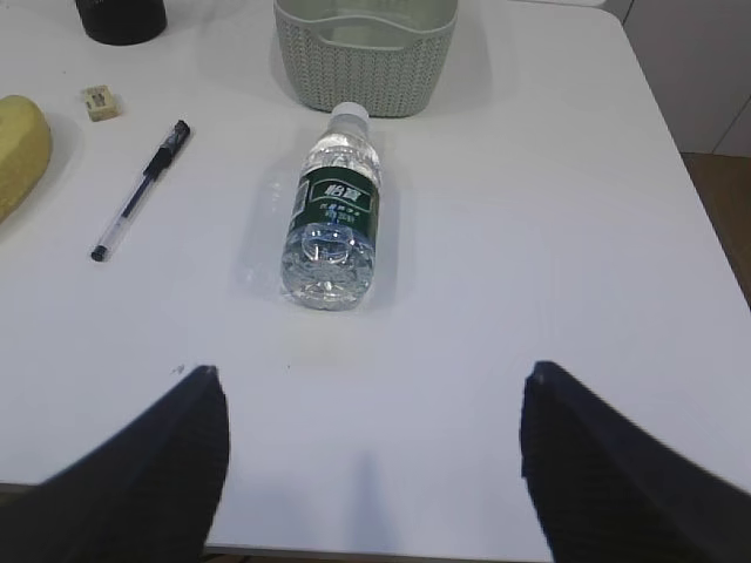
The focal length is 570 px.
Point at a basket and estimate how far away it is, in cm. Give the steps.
Location: (373, 53)
Edges: (283, 58), (444, 58)
Apparent size = 444 − 283 = 161 px
Actual size ≈ 13.3 cm
Distance = focal length × actual size ÷ apparent size = 570 × 13.3 ÷ 161 = 47.1 cm
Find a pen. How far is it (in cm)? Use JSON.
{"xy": [178, 135], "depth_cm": 47.5}
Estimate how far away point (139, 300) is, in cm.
38.4
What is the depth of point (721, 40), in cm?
133.6
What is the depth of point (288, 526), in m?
0.306
